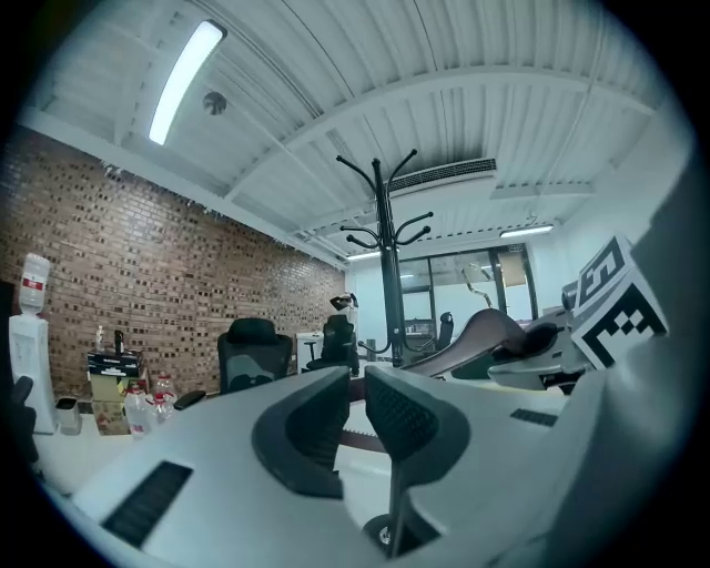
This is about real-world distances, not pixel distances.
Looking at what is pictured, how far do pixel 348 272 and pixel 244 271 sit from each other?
4096mm

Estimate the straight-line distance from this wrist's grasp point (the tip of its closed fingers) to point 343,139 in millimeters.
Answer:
2708

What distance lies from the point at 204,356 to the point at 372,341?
4.709 metres

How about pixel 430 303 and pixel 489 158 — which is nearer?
pixel 489 158

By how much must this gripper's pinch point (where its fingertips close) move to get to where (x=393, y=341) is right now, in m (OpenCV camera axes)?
(0.134, 0.159, 0.477)

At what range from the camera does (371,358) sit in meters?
5.335

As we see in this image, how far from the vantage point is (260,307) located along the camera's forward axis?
119.52 inches

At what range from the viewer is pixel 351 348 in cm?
316.0

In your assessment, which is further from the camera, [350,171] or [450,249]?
[450,249]

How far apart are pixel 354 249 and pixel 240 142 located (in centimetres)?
432.4

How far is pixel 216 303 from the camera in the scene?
7.475ft

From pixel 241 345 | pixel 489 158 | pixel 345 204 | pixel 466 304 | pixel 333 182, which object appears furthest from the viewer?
pixel 466 304

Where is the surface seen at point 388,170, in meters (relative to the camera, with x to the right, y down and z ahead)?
(0.574, -1.852, 2.478)

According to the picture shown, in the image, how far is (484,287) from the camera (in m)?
4.743

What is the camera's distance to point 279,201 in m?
3.131

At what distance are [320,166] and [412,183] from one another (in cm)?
146.0

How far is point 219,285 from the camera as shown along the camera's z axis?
235.1 cm

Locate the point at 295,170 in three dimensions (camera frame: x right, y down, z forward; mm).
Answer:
(-955, -1843, 2416)

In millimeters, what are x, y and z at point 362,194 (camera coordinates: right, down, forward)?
(159, -1700, 3071)

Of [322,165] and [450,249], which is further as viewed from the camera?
[450,249]

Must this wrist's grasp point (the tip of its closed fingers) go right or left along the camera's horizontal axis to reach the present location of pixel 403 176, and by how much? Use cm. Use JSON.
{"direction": "right", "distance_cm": 70.7}

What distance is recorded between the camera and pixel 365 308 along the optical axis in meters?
5.960

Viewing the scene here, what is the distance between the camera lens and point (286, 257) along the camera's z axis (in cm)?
388.1

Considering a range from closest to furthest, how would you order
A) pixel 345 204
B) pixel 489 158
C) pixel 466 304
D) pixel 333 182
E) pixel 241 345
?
pixel 241 345 → pixel 489 158 → pixel 333 182 → pixel 345 204 → pixel 466 304

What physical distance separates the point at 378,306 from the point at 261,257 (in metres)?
4.025

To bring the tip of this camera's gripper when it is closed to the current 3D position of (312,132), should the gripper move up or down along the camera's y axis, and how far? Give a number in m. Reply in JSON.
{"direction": "up", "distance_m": 1.772}

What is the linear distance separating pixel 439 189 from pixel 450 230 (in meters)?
2.798
